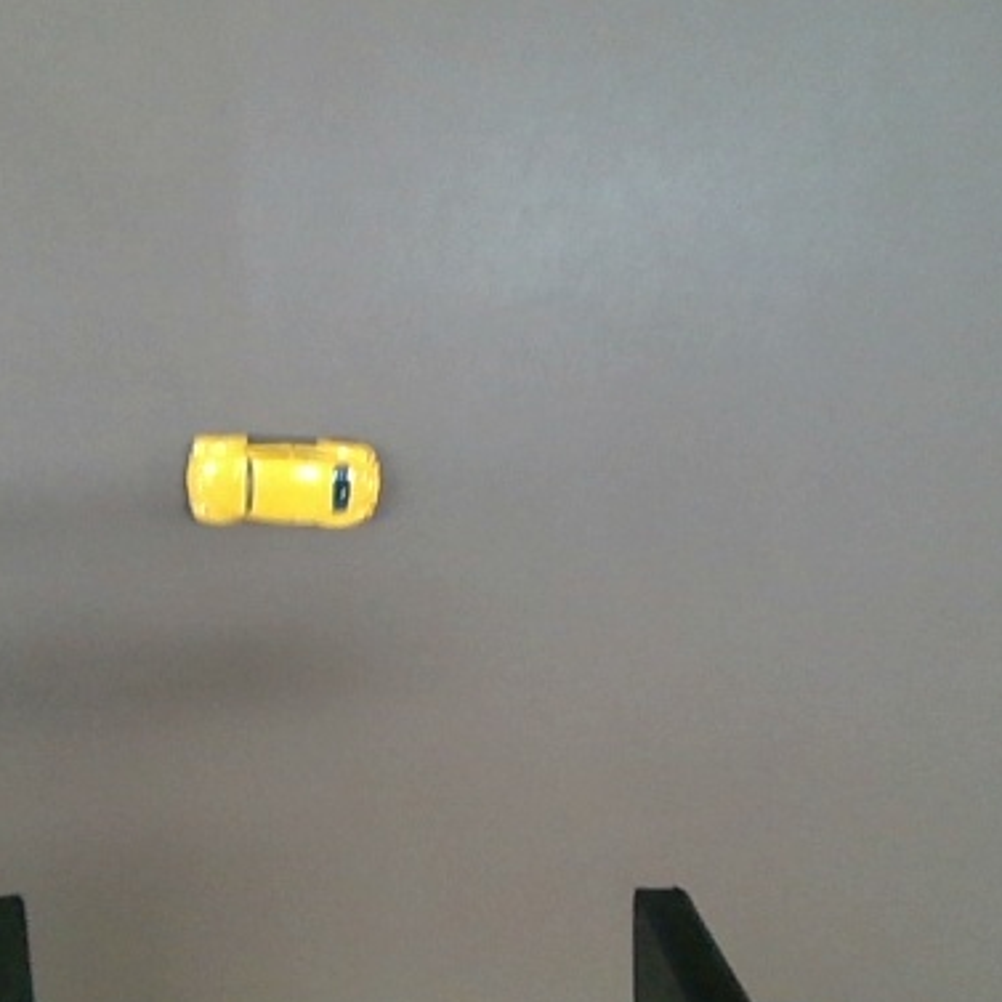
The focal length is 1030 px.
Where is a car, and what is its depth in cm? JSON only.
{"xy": [245, 477], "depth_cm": 54.5}
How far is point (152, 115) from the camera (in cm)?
54.9
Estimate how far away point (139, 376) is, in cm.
57.7
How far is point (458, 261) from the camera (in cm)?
56.2
